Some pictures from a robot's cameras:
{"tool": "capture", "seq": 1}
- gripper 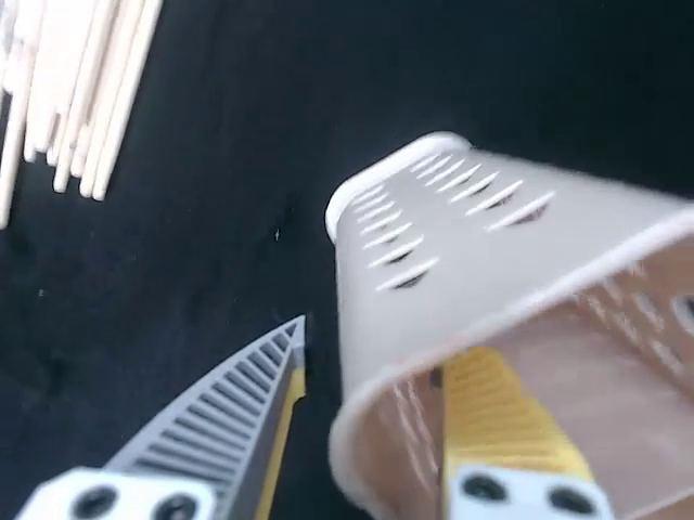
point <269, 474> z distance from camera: 98 millimetres
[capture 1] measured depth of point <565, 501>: 73 millimetres
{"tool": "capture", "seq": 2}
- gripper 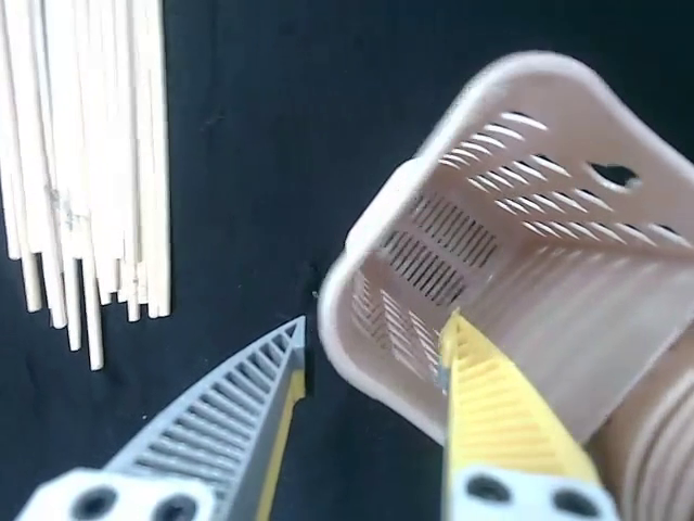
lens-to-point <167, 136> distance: 251 millimetres
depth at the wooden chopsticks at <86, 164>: 248 millimetres
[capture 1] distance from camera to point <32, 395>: 249 millimetres
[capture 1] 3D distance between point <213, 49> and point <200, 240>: 82 millimetres
